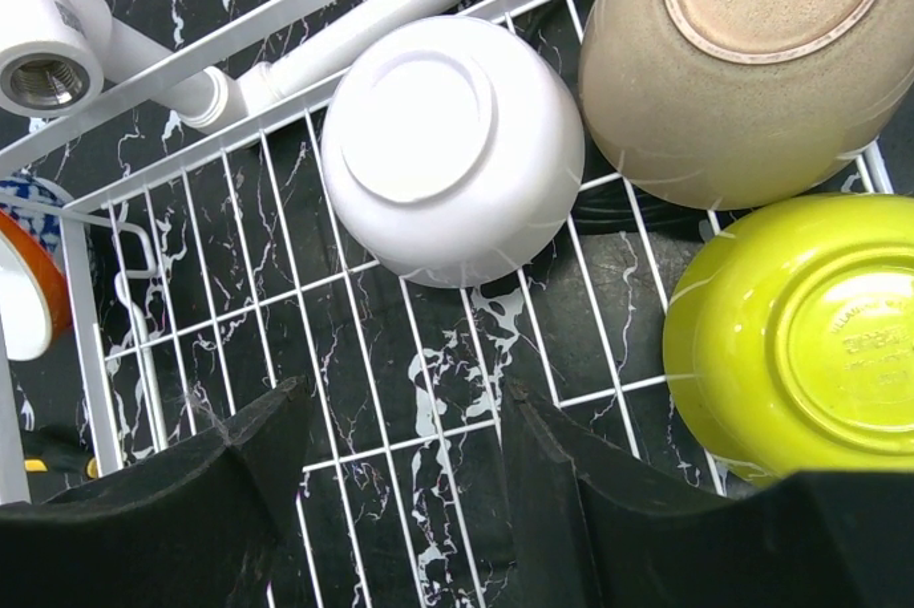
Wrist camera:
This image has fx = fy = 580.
- tool tip to the yellow-green bowl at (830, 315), distance please
[mm] Reply in plain English.
- The yellow-green bowl lies roughly 127mm from the fingertips.
- Estimate the distance between the camera and the dish rack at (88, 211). [mm] Reply in plain English.
- The distance between the lens and the dish rack is 328mm.
- How far to the side of the end effector does the dish rack lie? [mm] Reply in plain English.
- Laterally, the dish rack lies away from the gripper tips by 187mm left.
